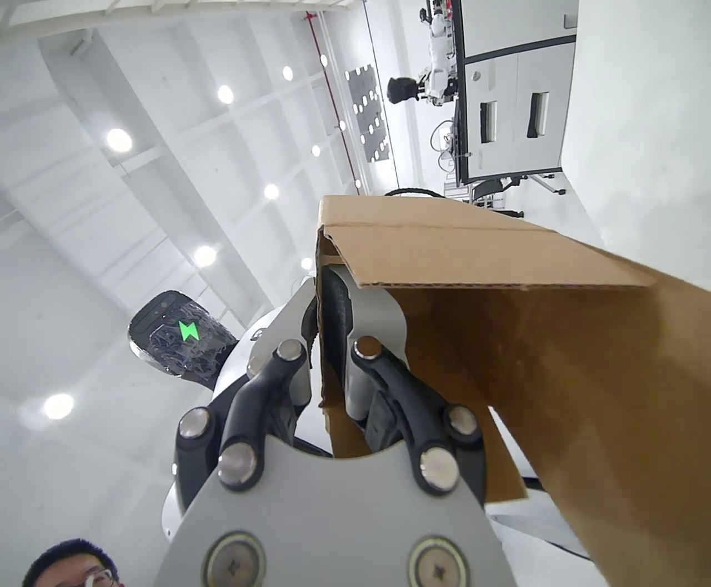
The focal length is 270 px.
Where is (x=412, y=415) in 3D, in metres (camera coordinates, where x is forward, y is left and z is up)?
(0.071, -0.018, -0.035)

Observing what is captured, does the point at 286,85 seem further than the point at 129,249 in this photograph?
Yes

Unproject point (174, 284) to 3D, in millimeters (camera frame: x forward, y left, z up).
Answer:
(3170, 2045, -5)

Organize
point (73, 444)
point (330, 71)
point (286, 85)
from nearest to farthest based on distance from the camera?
point (73, 444) → point (286, 85) → point (330, 71)

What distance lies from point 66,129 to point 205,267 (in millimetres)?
1986

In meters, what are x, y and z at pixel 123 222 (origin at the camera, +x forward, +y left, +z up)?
(2.804, 2.390, 0.677)

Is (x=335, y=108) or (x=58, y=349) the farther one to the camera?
(x=335, y=108)

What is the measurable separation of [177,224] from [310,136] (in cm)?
357.0

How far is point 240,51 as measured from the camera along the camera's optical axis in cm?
432.5

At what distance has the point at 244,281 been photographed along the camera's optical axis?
407.1 centimetres

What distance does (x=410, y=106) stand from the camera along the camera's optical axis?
5.34 meters

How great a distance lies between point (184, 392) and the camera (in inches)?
128.60

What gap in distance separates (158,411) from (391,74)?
23.157ft

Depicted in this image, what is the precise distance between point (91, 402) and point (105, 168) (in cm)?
242.4

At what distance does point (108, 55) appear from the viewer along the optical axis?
2.78 m

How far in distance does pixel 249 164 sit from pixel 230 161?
1.199 feet

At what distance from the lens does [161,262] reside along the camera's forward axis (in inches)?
121.10

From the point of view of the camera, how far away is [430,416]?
0.231 feet

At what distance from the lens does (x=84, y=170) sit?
2.55 metres

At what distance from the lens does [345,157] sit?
259.54 inches

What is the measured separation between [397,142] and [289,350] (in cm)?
685.1

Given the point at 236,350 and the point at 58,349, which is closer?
the point at 236,350

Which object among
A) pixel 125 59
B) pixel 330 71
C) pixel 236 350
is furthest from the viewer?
pixel 330 71
